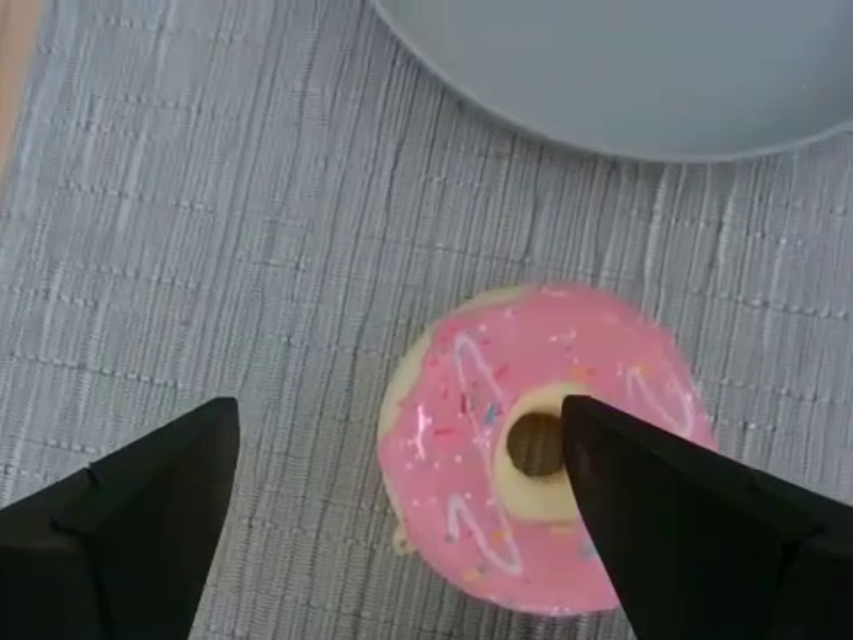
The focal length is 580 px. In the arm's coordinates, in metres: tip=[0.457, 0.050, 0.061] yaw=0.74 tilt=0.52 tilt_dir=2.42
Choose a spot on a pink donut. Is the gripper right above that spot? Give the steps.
Pink donut: pixel (491, 466)
Where the gripper would land: (403, 427)
Error right in the image ~ 0.020 m
Error up in the image ~ -0.009 m
Image right, in the arm's axes = (cos(yaw), sin(yaw)) = (cos(0.74), sin(0.74)) = (0.738, 0.674)
Image up, in the arm's axes = (-sin(yaw), cos(yaw)) = (-0.674, 0.738)
Move = error right * image right + error up * image up = 0.020 * (0.738, 0.674) + (-0.009) * (-0.674, 0.738) = (0.021, 0.007) m
Goal = tip + move = (0.457, 0.050) + (0.021, 0.007) = (0.478, 0.057) m
Distance to move = sqrt(0.021**2 + 0.007**2) = 0.022 m
Lined up (within 0.02 m)? 0.022 >= 0.02, so no
